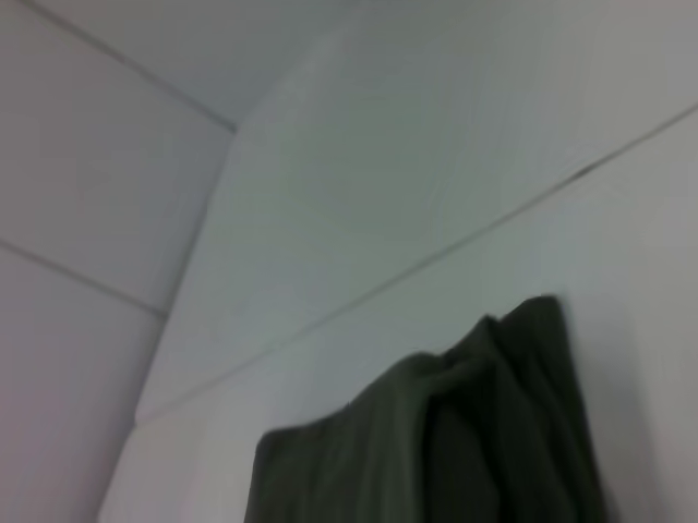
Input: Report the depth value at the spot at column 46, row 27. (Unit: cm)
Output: 94.8
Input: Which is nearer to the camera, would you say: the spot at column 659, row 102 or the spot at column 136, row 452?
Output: spot at column 659, row 102
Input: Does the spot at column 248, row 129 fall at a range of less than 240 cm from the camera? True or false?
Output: true
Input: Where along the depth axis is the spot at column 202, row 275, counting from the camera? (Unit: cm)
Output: 89.1
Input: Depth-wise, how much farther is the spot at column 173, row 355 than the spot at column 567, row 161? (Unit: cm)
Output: 42.7
